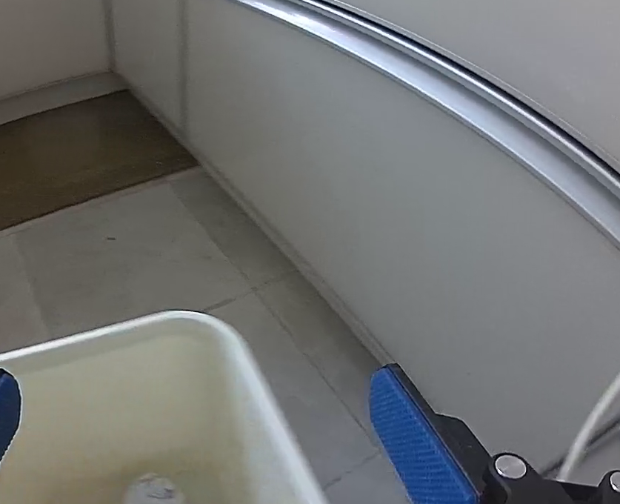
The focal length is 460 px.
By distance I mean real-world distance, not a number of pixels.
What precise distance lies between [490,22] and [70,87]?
96.4cm

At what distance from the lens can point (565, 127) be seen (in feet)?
0.88

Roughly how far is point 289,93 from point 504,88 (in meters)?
0.27

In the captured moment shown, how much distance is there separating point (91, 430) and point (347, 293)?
0.33 meters

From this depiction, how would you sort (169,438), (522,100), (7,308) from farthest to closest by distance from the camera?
(7,308)
(169,438)
(522,100)

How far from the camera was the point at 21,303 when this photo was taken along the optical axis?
0.56m

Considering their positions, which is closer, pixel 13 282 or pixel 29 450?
pixel 29 450

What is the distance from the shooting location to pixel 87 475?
0.34m

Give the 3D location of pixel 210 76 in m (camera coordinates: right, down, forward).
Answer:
(-0.135, -0.254, 0.616)

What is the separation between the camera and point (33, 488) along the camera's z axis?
0.998 ft

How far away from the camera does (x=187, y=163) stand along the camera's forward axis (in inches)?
33.59

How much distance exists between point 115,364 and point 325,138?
312 mm

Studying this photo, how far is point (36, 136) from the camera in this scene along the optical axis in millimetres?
842

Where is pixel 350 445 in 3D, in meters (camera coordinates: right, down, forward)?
(0.058, 0.233, 0.523)

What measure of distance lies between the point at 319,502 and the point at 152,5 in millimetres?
773

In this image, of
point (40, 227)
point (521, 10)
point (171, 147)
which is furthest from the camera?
point (171, 147)

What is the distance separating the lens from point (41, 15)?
0.74 metres

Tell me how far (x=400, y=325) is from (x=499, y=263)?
0.16m

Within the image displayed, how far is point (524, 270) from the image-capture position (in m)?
0.33

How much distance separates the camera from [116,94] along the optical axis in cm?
101.0

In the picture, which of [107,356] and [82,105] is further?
[82,105]

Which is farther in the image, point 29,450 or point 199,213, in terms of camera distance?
point 199,213

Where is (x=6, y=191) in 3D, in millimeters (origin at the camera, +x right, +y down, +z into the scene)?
(-559, -116, 710)
